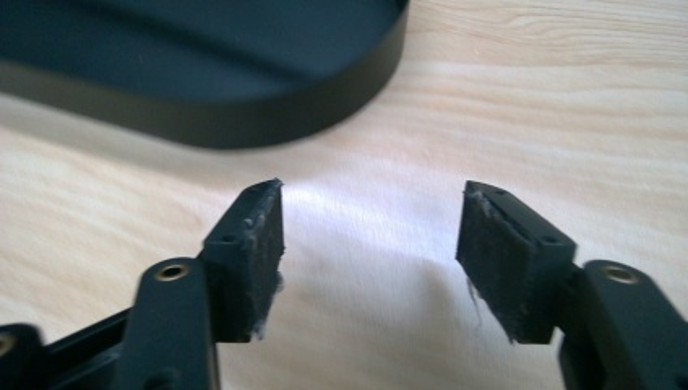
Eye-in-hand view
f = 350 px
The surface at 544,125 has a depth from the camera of 146mm.
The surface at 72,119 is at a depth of 154mm.
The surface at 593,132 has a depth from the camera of 144mm.
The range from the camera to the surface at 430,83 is 160mm.
